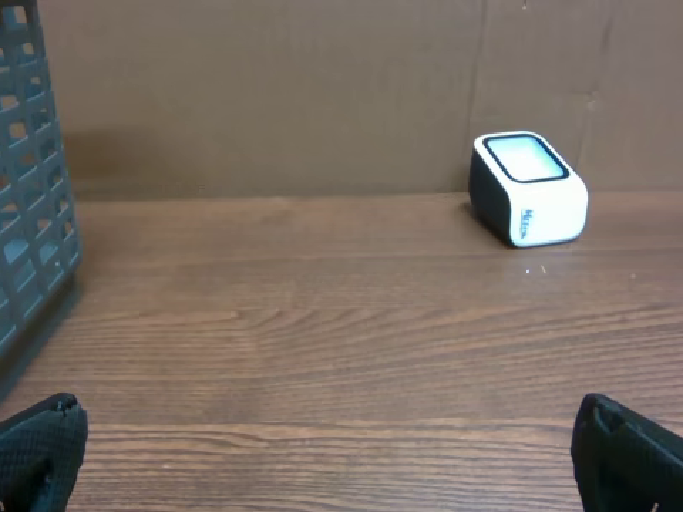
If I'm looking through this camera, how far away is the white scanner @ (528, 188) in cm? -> About 47.3 centimeters
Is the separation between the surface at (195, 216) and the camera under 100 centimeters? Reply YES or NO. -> YES
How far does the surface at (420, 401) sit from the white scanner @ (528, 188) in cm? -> About 26.7 centimeters
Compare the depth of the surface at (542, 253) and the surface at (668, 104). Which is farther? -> The surface at (668, 104)
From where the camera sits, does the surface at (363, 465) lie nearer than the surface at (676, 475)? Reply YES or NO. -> NO
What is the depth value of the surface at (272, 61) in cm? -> About 55.2 centimeters
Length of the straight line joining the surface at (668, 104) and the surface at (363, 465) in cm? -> About 57.8 centimeters
